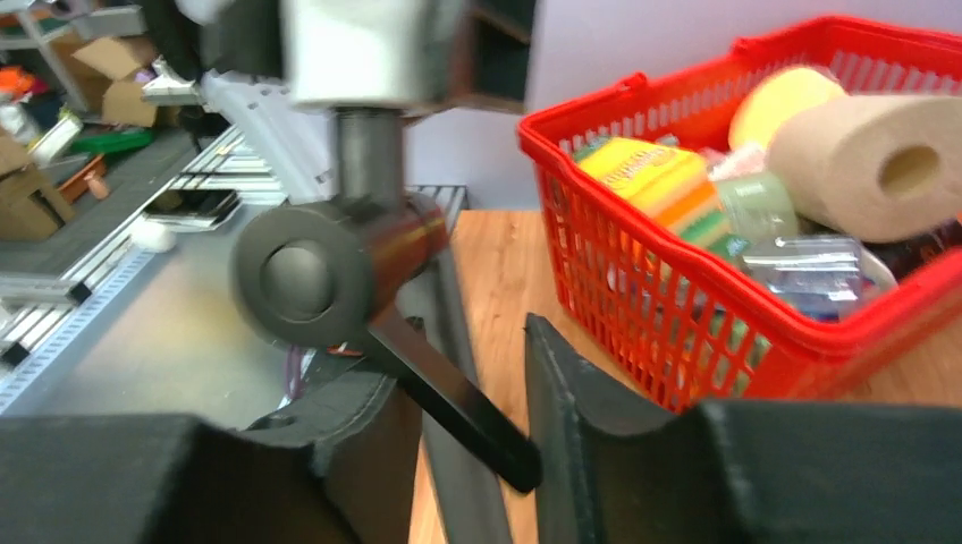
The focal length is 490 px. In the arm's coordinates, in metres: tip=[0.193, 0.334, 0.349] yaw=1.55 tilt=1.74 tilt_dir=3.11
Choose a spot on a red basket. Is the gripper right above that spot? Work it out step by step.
Red basket: pixel (706, 339)
Going straight down, the gripper lands at: (456, 328)
Error right in the image: about 0.157 m
Error up in the image: about 0.126 m (measured in the arm's xy plane; from this camera angle, the point appears below the landing spot)
Image right, in the arm's axes = (cos(yaw), sin(yaw)) = (cos(1.55), sin(1.55)) = (0.021, 1.000)
Image up, in the arm's axes = (-sin(yaw), cos(yaw)) = (-1.000, 0.021)
Move = error right * image right + error up * image up = 0.157 * (0.021, 1.000) + 0.126 * (-1.000, 0.021) = (-0.123, 0.160) m
Goal = tip + move = (0.193, 0.334) + (-0.123, 0.160) = (0.070, 0.494) m
Length of the move = sqrt((-0.123)^2 + 0.160^2) = 0.202 m
Lined up (within 0.02 m)? 0.202 >= 0.02, so no
